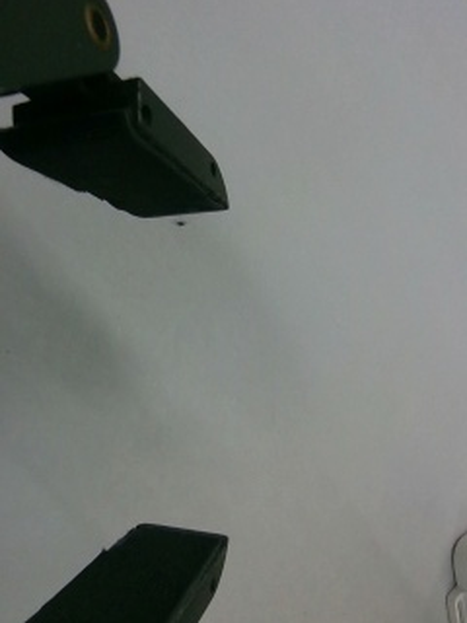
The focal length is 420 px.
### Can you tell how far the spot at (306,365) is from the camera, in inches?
7.4

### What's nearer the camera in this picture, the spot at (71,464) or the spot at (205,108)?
spot at (71,464)

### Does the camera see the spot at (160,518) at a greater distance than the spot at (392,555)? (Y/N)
N

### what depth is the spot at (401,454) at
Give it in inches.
8.5

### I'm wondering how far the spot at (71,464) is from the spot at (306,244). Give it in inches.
5.3

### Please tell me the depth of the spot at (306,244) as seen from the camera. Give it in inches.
7.8

